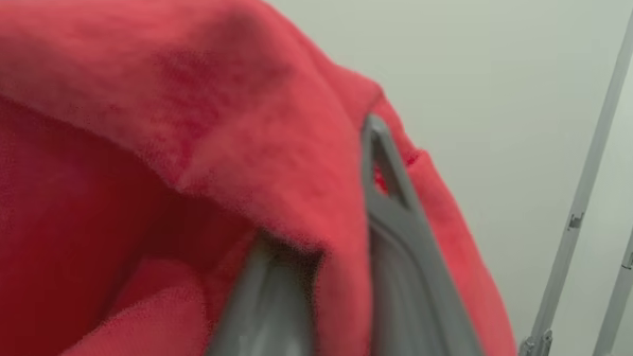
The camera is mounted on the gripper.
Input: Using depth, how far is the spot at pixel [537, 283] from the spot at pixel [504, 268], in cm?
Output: roughly 15.7 centimeters
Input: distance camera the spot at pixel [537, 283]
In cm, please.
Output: roughly 121.4 centimeters
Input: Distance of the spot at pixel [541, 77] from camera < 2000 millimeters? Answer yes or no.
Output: yes
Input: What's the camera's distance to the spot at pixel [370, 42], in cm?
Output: roughly 70.3 centimeters
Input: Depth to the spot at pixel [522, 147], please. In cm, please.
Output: roughly 100.1 centimeters
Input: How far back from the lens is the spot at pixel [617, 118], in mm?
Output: roughly 1121 millimeters
